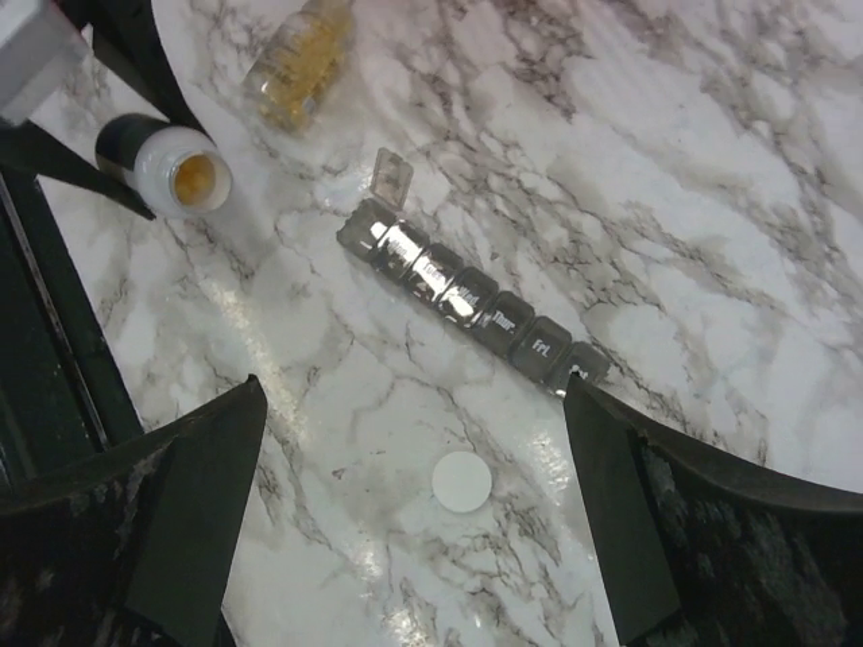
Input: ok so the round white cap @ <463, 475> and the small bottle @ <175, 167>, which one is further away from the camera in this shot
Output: My answer is the round white cap.
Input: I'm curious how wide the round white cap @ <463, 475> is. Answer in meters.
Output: Best guess: 0.038 m.
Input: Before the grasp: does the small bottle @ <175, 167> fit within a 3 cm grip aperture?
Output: No.
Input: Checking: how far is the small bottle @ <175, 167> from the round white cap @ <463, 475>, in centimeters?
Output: Straight line: 24.5 cm.
